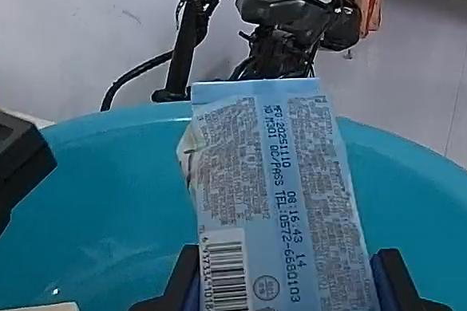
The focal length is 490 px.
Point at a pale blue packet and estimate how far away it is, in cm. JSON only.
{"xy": [289, 290], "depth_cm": 10.1}
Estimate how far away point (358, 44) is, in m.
2.756
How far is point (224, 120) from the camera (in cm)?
12.8
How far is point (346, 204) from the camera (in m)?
0.115
